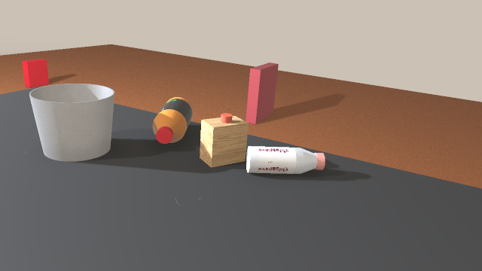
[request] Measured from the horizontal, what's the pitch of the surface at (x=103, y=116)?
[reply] About 84°.
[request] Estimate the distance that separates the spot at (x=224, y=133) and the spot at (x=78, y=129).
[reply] About 0.237 m.
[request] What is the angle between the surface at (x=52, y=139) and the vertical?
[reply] About 6°.
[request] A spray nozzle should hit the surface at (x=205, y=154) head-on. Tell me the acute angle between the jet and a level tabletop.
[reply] About 0°.
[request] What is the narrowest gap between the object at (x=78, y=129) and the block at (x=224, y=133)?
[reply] About 0.157 m.
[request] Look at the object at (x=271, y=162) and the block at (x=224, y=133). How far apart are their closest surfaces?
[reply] About 0.018 m.
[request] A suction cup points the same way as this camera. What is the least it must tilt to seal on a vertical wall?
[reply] About 20°.
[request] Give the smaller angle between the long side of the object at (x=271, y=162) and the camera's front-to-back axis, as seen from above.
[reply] About 82°.
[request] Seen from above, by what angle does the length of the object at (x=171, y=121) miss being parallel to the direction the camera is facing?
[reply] About 1°.
